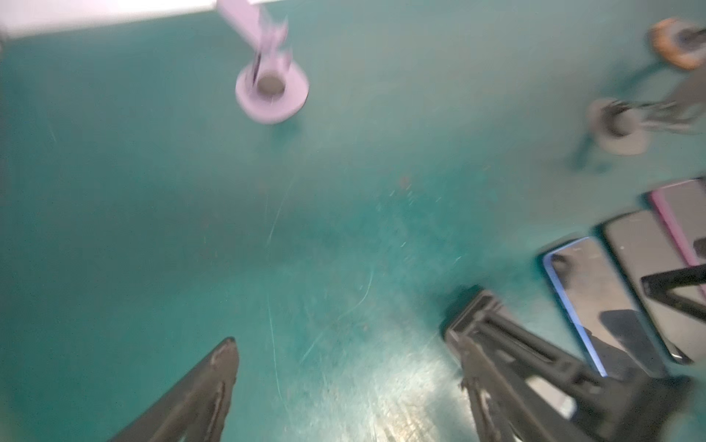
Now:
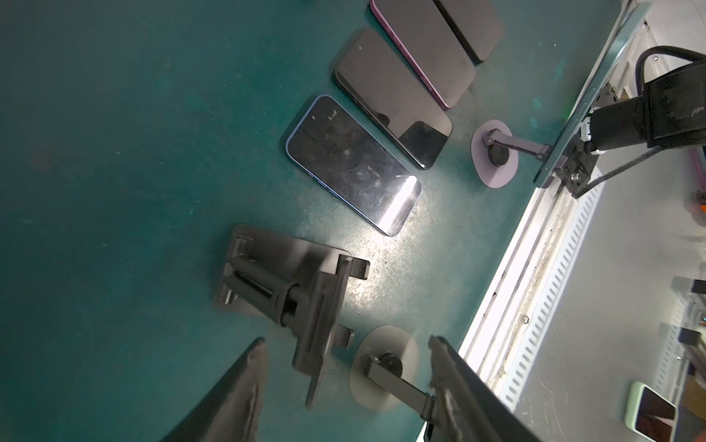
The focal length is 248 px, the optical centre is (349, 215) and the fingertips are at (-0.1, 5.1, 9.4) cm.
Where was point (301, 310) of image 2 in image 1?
[602, 390]
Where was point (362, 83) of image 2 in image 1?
[627, 247]
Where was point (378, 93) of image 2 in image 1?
[640, 264]
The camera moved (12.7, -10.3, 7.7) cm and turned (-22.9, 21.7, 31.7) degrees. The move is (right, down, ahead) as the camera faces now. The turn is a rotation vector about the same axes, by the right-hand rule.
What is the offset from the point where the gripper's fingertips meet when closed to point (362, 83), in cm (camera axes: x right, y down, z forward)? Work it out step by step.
Match in image 1: (627, 247)
Lens distortion: small
Corrected for the turn = (627, 247) rotated by (22.9, -21.7, -31.7) degrees = (452, 47)
Shift in x = 452 - 362 = 90 px
Pixels from centre = 452 - 349 = 103 px
Depth = (focal length * move right - pixels from centre * move ahead) / shift = (248 * 12.7 - 103 * 7.7) / 90 = (3149.6 - 793.1) / 90 = 2356.5 / 90 = 26.2 cm
Right of the camera ≈ 1.3 cm
Down from the camera ≈ -13.0 cm
From the fingertips = (right, down, depth) - fingertips = (1.3, -13.0, 26.2) - (-0.1, 5.1, 9.4) = (1.4, -18.1, 16.8) cm
Would the fingertips close on that exact spot? no
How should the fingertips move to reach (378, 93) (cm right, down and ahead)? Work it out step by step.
Match in image 1: (640, 264)
Lens distortion: small
Corrected for the turn = (640, 264) rotated by (22.9, -21.7, -31.7) degrees = (463, 58)
Shift in x = 463 - 378 = 85 px
Pixels from centre = 463 - 349 = 114 px
Depth = (focal length * move right - pixels from centre * move ahead) / shift = (248 * 12.7 - 114 * 7.7) / 85 = (3149.6 - 877.8) / 85 = 2271.8 / 85 = 26.7 cm
Right of the camera ≈ 3.1 cm
Down from the camera ≈ -12.2 cm
From the fingertips = (right, down, depth) - fingertips = (3.1, -12.2, 26.7) - (-0.1, 5.1, 9.4) = (3.2, -17.3, 17.3) cm
Would the fingertips close on that exact spot? no
